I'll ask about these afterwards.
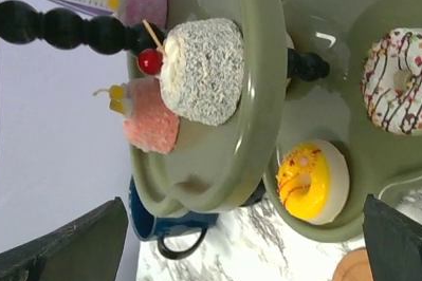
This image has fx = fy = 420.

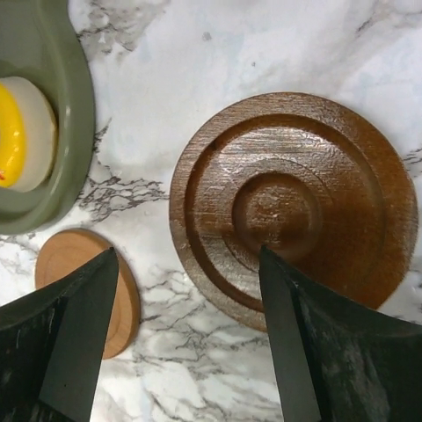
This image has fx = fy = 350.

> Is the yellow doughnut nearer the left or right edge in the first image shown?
right
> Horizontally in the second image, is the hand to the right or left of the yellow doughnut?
right
